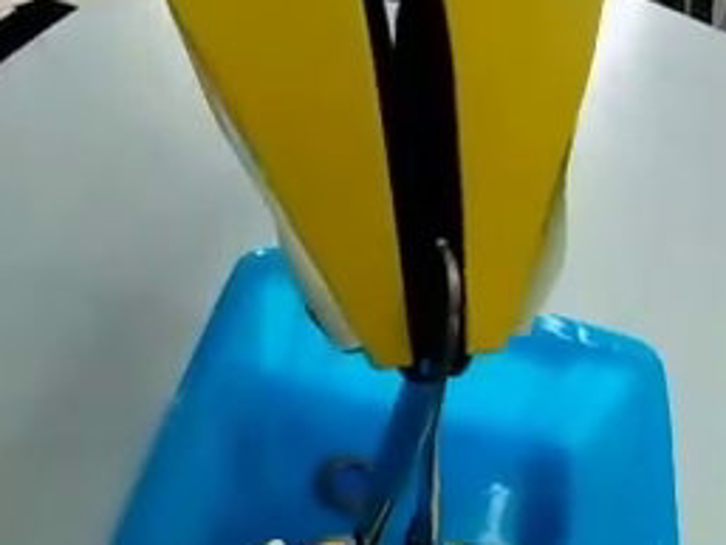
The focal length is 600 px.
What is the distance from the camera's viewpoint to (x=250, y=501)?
0.162 meters

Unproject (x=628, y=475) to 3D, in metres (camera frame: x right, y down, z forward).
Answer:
(0.071, 0.055, 0.143)

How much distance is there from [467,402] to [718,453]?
0.110m

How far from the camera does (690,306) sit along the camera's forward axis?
0.249 m

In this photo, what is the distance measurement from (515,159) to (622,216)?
0.255 m

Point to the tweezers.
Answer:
[411, 441]

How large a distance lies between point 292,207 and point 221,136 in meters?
0.240

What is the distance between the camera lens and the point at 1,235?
220 mm

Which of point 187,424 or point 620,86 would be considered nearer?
point 187,424

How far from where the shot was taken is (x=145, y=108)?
0.966ft

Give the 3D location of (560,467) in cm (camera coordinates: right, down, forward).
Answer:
(6.3, 6.3, 17.7)

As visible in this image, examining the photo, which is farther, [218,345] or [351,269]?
[218,345]

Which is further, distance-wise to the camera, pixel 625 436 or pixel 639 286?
pixel 639 286

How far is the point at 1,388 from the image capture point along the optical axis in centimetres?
17.4

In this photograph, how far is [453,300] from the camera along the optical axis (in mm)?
64

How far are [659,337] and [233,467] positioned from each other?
0.181m

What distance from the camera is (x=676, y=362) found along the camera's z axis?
0.224 metres

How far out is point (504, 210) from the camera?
63mm
